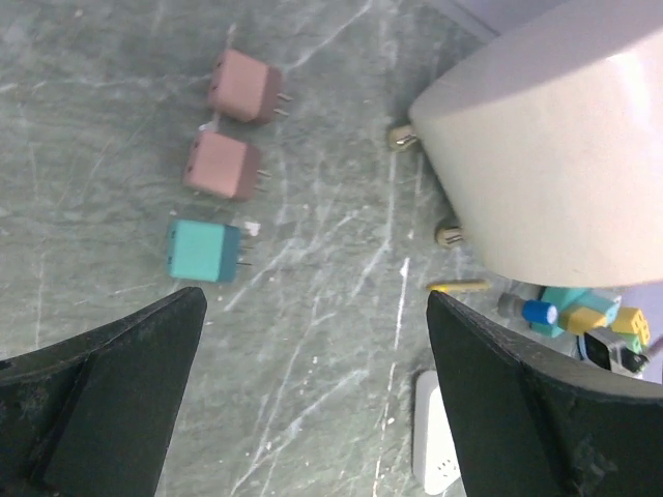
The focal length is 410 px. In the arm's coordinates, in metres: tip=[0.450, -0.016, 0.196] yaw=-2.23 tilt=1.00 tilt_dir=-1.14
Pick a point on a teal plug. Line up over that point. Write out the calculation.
Teal plug: at (203, 249)
Going straight down, the gripper lands at: (202, 273)
Error right in the picture: about 0.000 m
Error up in the picture: about 0.016 m
Picture right, in the arm's axes = (cos(yaw), sin(yaw)) = (cos(-2.23), sin(-2.23)) = (-0.612, -0.790)
Picture up, in the arm's axes = (-sin(yaw), cos(yaw)) = (0.790, -0.612)
Move = error right * picture right + error up * picture up = 0.000 * (-0.612, -0.790) + 0.016 * (0.790, -0.612) = (0.013, -0.010) m
Target = tip + move = (0.450, -0.016) + (0.013, -0.010) = (0.463, -0.026) m
Distance to move = sqrt(0.013^2 + (-0.010)^2) = 0.016 m
Lined up before moving (within 0.02 m)? 0.016 < 0.02, so yes
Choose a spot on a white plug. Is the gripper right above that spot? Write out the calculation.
White plug: at (436, 468)
Going straight down, the gripper lands at: (202, 273)
Error right in the picture: about 0.269 m
Error up in the picture: about -0.238 m
Picture right, in the arm's axes = (cos(yaw), sin(yaw)) = (cos(-2.23), sin(-2.23)) = (-0.612, -0.790)
Picture up, in the arm's axes = (-sin(yaw), cos(yaw)) = (0.790, -0.612)
Move = error right * picture right + error up * picture up = 0.269 * (-0.612, -0.790) + (-0.238) * (0.790, -0.612) = (-0.353, -0.067) m
Target = tip + move = (0.450, -0.016) + (-0.353, -0.067) = (0.097, -0.083) m
Distance to move = sqrt((-0.353)^2 + (-0.067)^2) = 0.359 m
Lined up (within 0.02 m)? 0.359 >= 0.02, so no
